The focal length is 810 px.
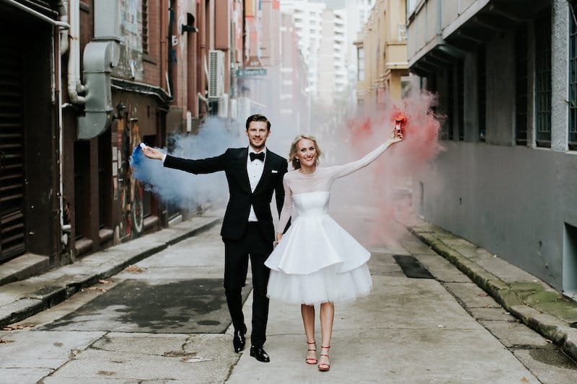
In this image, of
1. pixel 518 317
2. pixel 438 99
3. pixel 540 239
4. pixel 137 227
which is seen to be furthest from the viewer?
pixel 438 99

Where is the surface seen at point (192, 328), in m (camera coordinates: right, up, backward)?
(-1.01, -1.43, -8.48)

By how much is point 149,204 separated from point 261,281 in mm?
13313

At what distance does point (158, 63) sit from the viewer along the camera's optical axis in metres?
20.0

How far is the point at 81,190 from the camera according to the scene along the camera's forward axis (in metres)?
14.6

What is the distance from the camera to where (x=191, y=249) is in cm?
1661

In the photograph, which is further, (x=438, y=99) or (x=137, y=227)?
(x=438, y=99)

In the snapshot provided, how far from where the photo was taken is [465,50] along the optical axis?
55.7 ft

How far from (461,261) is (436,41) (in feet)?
17.7

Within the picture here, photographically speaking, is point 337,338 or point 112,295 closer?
point 337,338

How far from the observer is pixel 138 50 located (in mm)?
17781

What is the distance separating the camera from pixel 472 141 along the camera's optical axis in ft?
55.9

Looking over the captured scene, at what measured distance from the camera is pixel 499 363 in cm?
709

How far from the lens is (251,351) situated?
7156mm

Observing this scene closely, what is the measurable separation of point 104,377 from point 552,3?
7662 mm

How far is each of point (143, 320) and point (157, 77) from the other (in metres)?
12.0

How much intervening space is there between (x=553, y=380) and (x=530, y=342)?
1.53 meters

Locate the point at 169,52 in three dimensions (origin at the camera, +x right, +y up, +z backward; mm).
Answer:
(-3077, 3629, -21031)

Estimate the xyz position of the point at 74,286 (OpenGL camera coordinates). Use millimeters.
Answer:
(-2897, -1280, -10984)

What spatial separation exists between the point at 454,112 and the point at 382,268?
735cm

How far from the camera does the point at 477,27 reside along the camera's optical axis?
1448 centimetres

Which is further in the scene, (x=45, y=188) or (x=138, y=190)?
(x=138, y=190)

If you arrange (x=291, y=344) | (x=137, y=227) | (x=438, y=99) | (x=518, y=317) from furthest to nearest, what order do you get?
(x=438, y=99)
(x=137, y=227)
(x=518, y=317)
(x=291, y=344)
